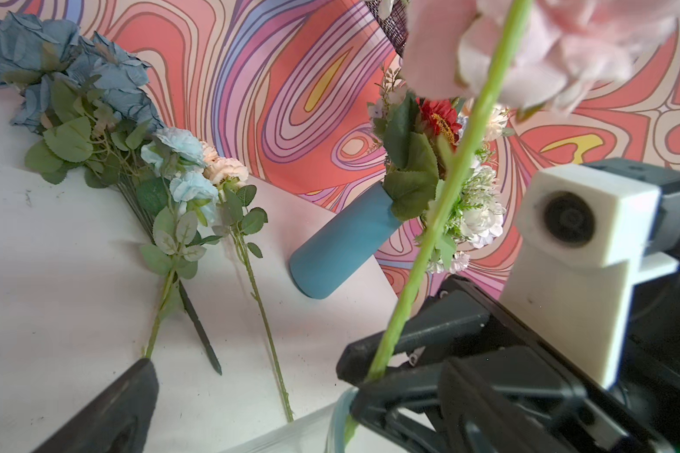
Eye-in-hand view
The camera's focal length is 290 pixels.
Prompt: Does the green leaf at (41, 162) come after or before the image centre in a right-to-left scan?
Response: after

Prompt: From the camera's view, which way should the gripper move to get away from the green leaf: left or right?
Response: right

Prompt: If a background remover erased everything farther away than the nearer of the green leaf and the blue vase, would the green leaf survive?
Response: yes

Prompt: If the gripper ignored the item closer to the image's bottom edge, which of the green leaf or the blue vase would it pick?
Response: the green leaf

